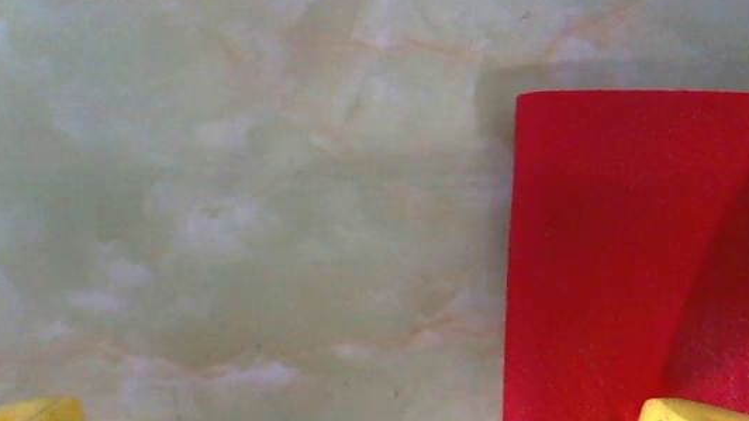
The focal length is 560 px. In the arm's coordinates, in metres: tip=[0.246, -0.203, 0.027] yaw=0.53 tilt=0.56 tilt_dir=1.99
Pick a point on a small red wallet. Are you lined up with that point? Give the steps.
Small red wallet: pixel (655, 279)
Where the gripper would land: (355, 372)
Gap right in the image ≈ 0.054 m
Gap up in the image ≈ 0.019 m
Image right, in the arm's axes = (cos(yaw), sin(yaw)) = (cos(0.53), sin(0.53)) = (0.863, 0.506)
Image up, in the arm's axes = (-sin(yaw), cos(yaw)) = (-0.506, 0.863)
Move = gap right × image right + gap up × image up = 0.054 × (0.863, 0.506) + 0.019 × (-0.506, 0.863) = (0.037, 0.044) m
Goal = tip + move = (0.246, -0.203) + (0.037, 0.044) = (0.283, -0.159) m
Distance to move = √(0.037² + 0.044²) = 0.057 m
Lined up (within 0.02 m)? 0.057 ≥ 0.02, so no
